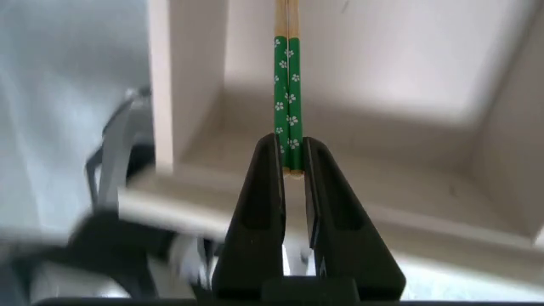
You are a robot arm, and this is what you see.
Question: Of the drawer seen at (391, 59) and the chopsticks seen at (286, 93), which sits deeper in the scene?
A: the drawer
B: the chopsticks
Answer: A

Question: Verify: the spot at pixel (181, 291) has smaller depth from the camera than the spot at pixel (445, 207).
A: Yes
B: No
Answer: B

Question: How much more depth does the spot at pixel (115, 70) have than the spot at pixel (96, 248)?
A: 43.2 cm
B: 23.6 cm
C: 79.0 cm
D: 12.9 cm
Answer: A

